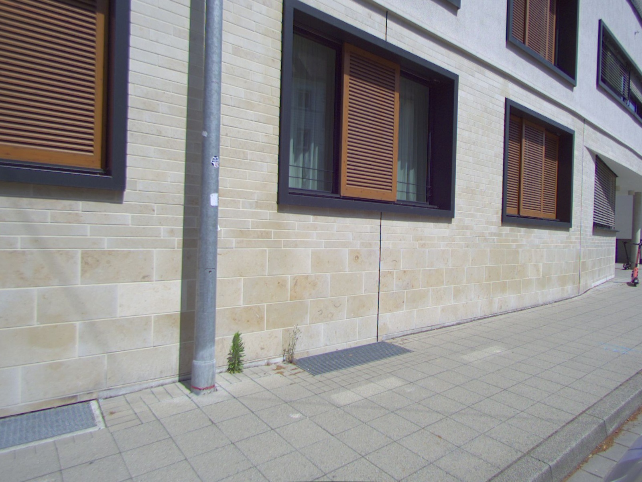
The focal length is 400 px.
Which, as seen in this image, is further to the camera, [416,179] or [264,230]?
[416,179]

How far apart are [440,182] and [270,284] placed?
10.5 ft

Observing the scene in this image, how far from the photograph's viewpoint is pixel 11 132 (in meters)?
3.07

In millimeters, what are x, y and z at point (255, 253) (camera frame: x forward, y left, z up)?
(4009, 653, -119)

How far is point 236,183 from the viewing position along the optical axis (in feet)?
12.7

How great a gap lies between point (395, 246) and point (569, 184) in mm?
5683

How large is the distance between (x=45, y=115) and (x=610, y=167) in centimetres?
1389

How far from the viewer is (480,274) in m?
6.35

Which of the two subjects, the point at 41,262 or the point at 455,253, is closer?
the point at 41,262

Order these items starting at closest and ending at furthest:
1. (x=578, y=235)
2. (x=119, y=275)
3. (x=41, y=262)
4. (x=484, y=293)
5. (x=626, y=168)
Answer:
(x=41, y=262), (x=119, y=275), (x=484, y=293), (x=578, y=235), (x=626, y=168)

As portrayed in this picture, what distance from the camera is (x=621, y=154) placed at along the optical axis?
35.4 feet

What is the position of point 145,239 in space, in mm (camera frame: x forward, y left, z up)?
(3399, 1475, 7)

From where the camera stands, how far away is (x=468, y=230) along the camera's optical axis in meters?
6.11

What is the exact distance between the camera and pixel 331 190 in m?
4.94

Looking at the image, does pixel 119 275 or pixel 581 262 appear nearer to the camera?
pixel 119 275

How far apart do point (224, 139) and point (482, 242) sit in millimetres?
4480

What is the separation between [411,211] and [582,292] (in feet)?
20.7

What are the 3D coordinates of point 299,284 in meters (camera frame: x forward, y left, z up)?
(4.30, 0.23, -0.45)

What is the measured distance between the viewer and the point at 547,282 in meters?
7.84

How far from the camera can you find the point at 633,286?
10.5 m

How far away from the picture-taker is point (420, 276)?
5499 millimetres

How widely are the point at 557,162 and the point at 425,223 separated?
16.5 feet

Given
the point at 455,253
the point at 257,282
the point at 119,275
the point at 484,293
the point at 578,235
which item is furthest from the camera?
the point at 578,235
